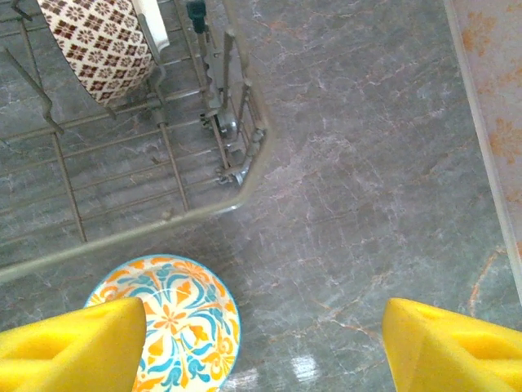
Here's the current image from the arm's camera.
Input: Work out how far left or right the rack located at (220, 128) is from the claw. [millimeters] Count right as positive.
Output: -41
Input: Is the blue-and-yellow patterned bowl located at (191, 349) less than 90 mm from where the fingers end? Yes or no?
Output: no
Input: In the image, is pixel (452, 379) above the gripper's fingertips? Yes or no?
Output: no
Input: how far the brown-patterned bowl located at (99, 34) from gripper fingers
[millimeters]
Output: 192
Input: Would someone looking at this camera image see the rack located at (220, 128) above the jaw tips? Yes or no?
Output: yes
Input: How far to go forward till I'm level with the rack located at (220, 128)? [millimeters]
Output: 221
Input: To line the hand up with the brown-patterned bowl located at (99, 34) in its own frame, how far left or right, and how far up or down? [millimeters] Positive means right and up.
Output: -101, 75
